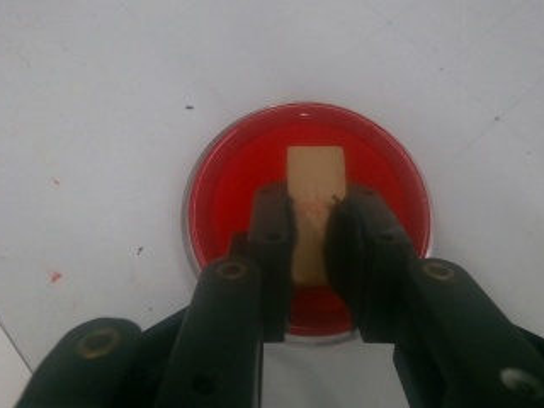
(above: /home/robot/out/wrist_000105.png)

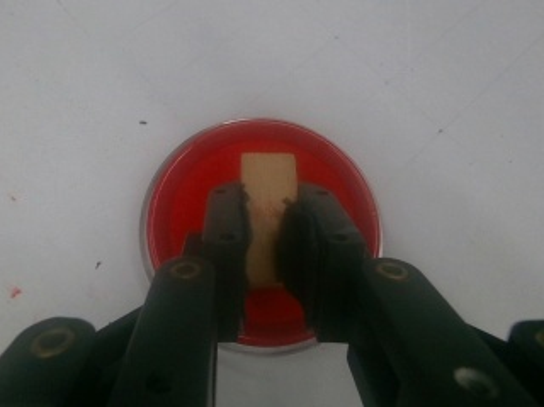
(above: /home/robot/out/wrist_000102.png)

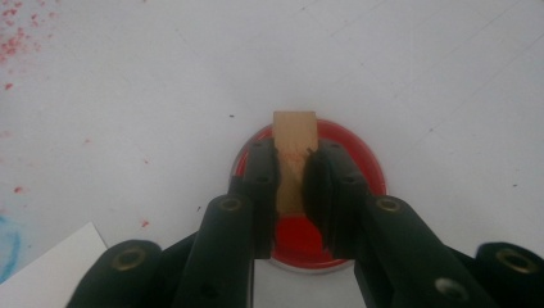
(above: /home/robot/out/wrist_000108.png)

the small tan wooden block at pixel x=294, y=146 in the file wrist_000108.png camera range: 10 cm
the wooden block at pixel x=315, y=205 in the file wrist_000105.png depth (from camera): 9 cm
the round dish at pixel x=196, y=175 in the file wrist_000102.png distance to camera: 12 cm
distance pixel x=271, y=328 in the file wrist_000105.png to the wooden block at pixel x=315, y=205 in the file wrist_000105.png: 3 cm
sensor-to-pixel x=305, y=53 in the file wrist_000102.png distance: 16 cm
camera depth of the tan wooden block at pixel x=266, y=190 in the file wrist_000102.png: 10 cm
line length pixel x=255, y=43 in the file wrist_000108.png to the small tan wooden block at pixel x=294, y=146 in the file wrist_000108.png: 11 cm
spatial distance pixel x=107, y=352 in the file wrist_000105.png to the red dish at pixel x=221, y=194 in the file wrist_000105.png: 7 cm
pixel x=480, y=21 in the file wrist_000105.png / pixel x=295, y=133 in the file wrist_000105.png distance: 10 cm
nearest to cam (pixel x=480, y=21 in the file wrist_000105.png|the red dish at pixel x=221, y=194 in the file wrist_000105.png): the red dish at pixel x=221, y=194 in the file wrist_000105.png
